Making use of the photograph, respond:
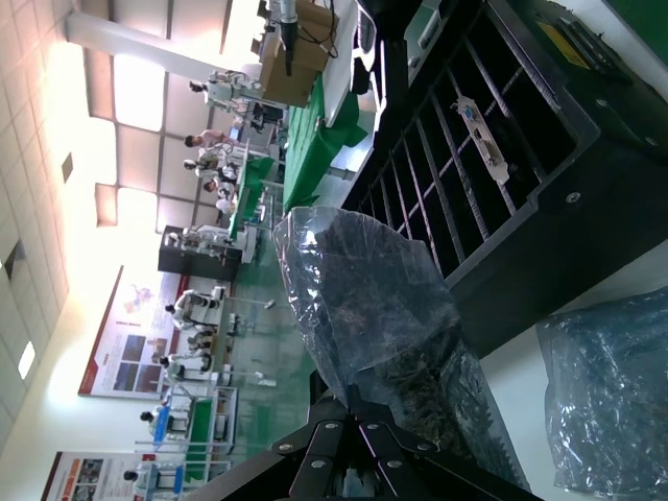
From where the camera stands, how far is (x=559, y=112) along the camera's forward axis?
309mm

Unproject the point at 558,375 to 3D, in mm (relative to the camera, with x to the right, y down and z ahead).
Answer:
(236, 131, 420)

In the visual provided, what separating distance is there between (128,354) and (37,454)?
189.6 centimetres

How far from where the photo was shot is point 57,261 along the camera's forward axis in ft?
21.931

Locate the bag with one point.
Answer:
[381,325]

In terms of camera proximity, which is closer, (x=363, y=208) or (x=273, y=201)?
(x=363, y=208)

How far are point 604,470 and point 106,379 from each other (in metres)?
8.077

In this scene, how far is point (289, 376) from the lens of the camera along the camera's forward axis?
4.155 meters

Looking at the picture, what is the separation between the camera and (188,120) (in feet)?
21.945

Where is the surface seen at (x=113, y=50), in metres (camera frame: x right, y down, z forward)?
(-2.976, -2.703, 5.533)

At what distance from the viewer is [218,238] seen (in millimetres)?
6576

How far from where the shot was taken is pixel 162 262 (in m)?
7.827

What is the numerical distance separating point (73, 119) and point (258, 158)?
3135mm

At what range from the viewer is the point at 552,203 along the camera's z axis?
30.8cm

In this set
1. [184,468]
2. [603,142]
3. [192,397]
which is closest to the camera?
[603,142]

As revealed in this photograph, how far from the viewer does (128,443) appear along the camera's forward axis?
21.467 ft

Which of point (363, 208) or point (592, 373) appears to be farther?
point (363, 208)

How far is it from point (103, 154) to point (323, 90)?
666.9cm
